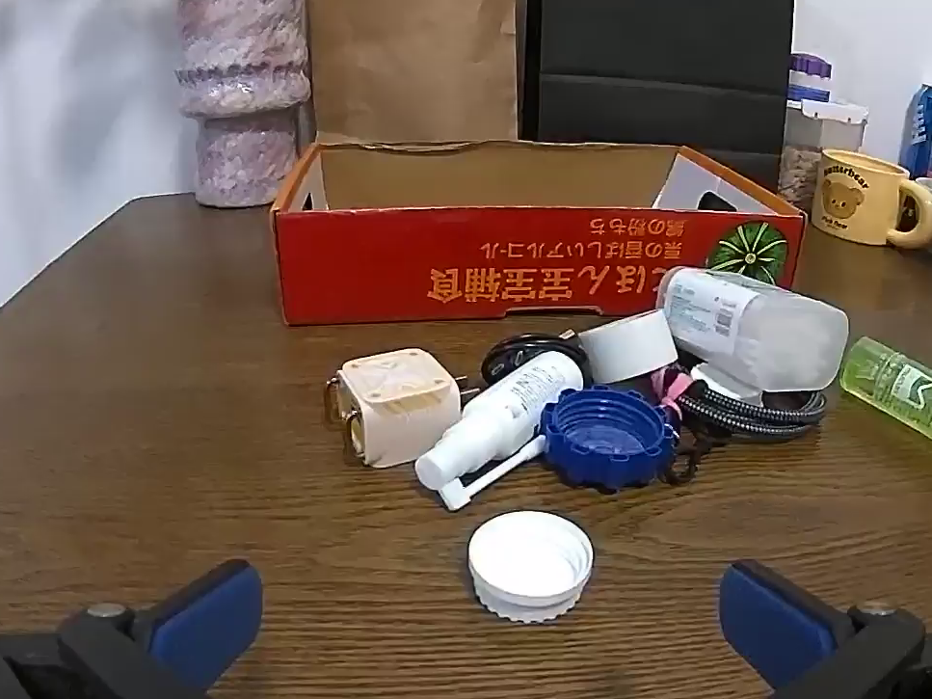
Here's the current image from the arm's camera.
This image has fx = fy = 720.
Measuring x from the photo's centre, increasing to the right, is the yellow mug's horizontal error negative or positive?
positive

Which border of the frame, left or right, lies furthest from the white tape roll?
left

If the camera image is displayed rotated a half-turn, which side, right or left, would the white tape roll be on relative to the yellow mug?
right

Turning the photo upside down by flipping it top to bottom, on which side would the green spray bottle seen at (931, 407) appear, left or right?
right

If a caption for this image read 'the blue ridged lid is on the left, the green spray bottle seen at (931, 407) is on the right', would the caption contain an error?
no

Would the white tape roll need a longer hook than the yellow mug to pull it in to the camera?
no

